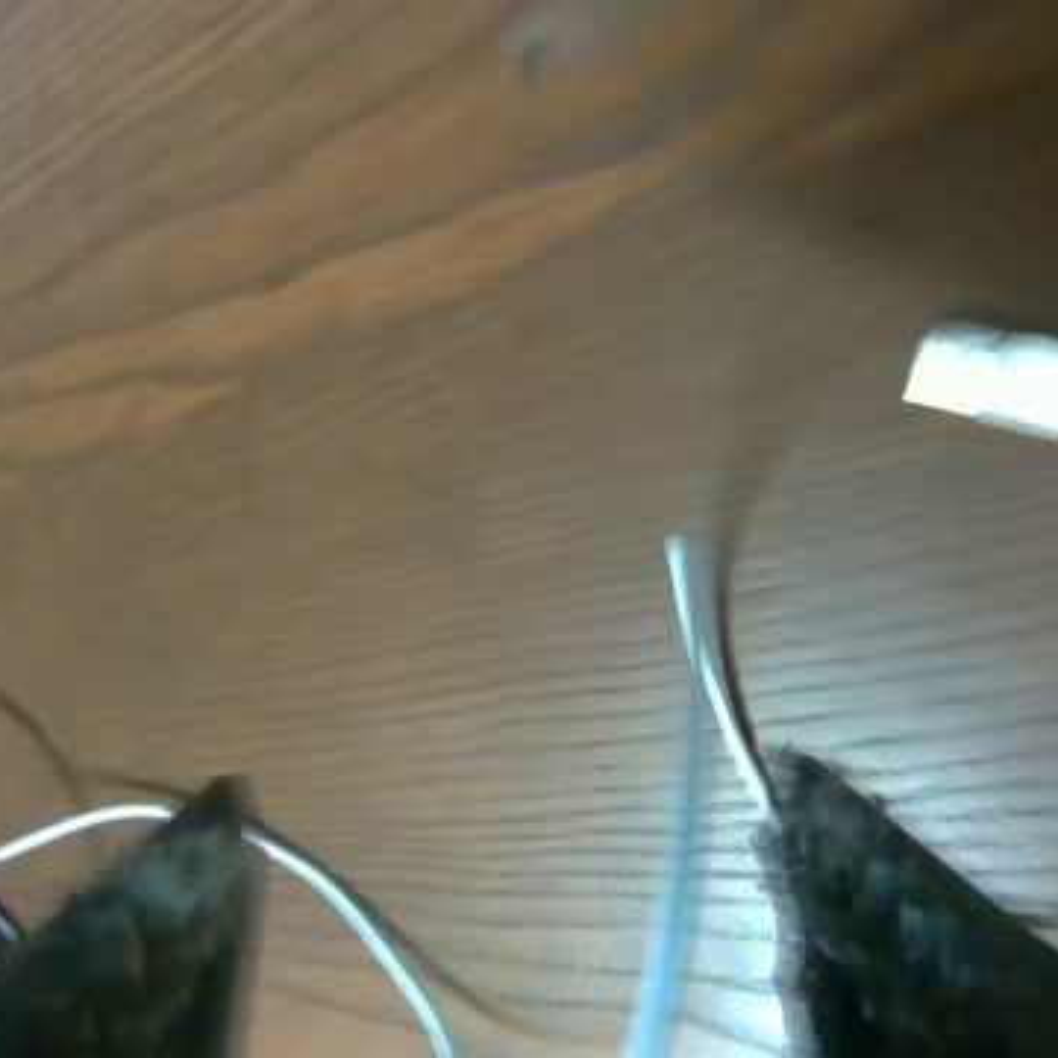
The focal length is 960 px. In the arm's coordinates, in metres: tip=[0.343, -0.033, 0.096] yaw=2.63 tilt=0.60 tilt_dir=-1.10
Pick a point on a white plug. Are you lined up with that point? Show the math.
White plug: pixel (1033, 383)
Going straight down, the gripper lands at: (766, 652)
Gap right in the image: about 0.044 m
Gap up in the image: about 0.052 m
Image right, in the arm's axes = (cos(yaw), sin(yaw)) = (cos(2.63), sin(2.63)) = (-0.872, 0.490)
Image up, in the arm's axes = (-sin(yaw), cos(yaw)) = (-0.490, -0.872)
Move = gap right * image right + gap up * image up = 0.044 * (-0.872, 0.490) + 0.052 * (-0.490, -0.872) = (-0.064, -0.024) m
New position = tip + move = (0.343, -0.033) + (-0.064, -0.024) = (0.279, -0.057) m
Length of the move = sqrt((-0.064)^2 + (-0.024)^2) = 0.068 m
Lined up (within 0.02 m)? 0.068 >= 0.02, so no
